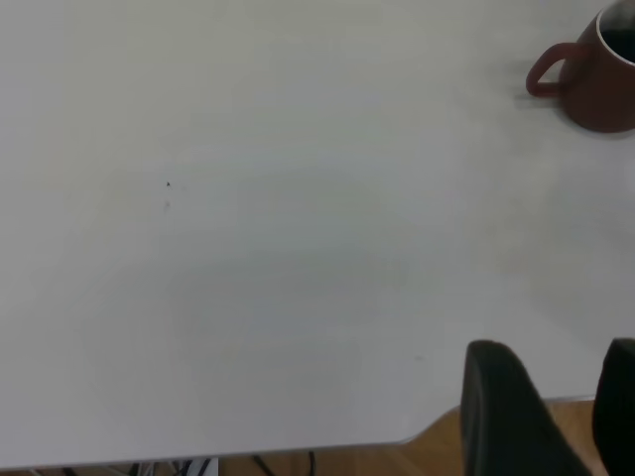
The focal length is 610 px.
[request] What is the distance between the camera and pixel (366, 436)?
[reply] about 44.8 cm
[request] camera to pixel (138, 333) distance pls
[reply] about 47.9 cm
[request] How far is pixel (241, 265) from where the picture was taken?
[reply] about 50.6 cm
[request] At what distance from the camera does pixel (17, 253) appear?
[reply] about 50.8 cm
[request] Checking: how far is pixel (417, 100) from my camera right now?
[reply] about 58.2 cm
